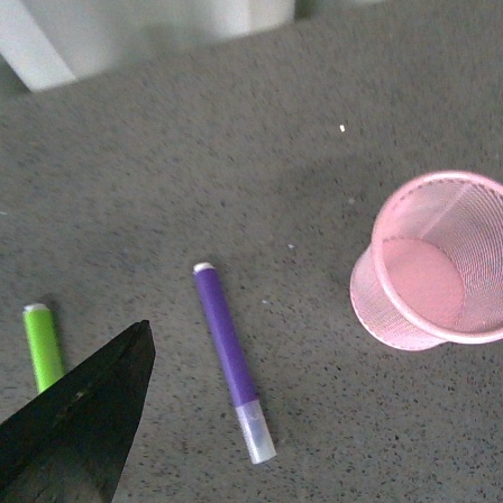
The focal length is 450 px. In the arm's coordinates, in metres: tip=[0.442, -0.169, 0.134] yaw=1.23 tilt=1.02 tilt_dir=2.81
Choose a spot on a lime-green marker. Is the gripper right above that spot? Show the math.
Lime-green marker: at (36, 316)
Where the gripper would land: (297, 435)
Error right in the image ~ -0.174 m
Error up in the image ~ 0.069 m
Image right, in the arm's axes = (cos(yaw), sin(yaw)) = (cos(1.23), sin(1.23)) = (0.334, 0.942)
Image up, in the arm's axes = (-sin(yaw), cos(yaw)) = (-0.942, 0.334)
Move = error right * image right + error up * image up = -0.174 * (0.334, 0.942) + 0.069 * (-0.942, 0.334) = (-0.123, -0.141) m
Goal = tip + move = (0.442, -0.169) + (-0.123, -0.141) = (0.319, -0.310) m
Length of the move = sqrt((-0.123)**2 + (-0.141)**2) = 0.187 m
Lined up (within 0.02 m)? 0.187 >= 0.02, so no
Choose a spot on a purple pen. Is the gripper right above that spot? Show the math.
Purple pen: at (244, 394)
Where the gripper would land: (297, 435)
Error right in the image ~ -0.034 m
Error up in the image ~ 0.022 m
Image right, in the arm's axes = (cos(yaw), sin(yaw)) = (cos(1.23), sin(1.23)) = (0.334, 0.942)
Image up, in the arm's axes = (-sin(yaw), cos(yaw)) = (-0.942, 0.334)
Move = error right * image right + error up * image up = -0.034 * (0.334, 0.942) + 0.022 * (-0.942, 0.334) = (-0.032, -0.025) m
Goal = tip + move = (0.442, -0.169) + (-0.032, -0.025) = (0.410, -0.194) m
Length of the move = sqrt((-0.032)**2 + (-0.025)**2) = 0.041 m
Lined up (within 0.02 m)? 0.041 >= 0.02, so no
